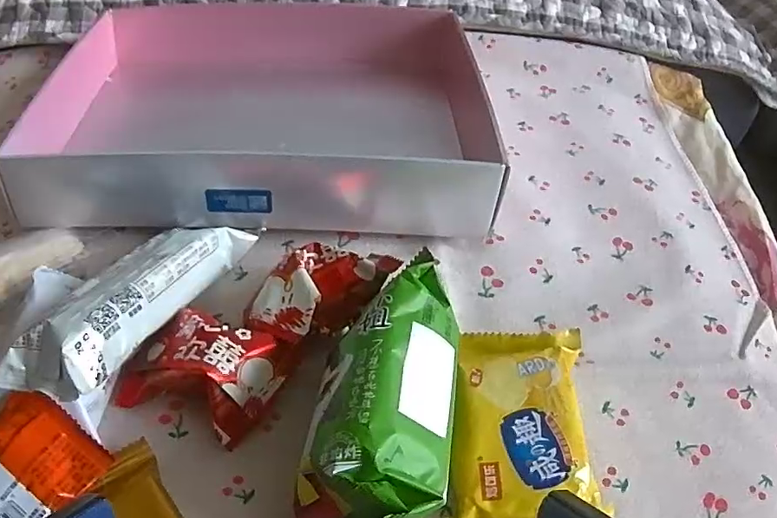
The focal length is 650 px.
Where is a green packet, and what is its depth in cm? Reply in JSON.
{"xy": [377, 453], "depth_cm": 19.4}
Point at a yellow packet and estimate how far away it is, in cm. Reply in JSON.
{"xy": [517, 429], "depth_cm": 23.4}
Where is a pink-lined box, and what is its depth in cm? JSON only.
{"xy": [247, 116], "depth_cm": 38.6}
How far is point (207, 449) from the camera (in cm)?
25.1
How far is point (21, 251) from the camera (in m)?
0.292
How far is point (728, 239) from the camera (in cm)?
33.4
